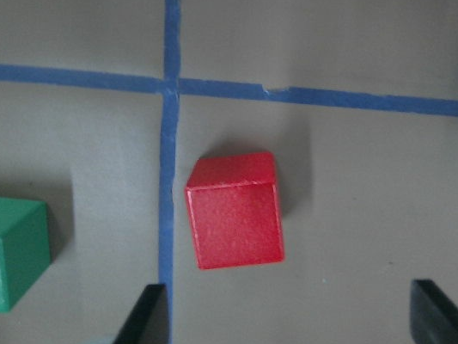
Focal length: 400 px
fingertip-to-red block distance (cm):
6.4
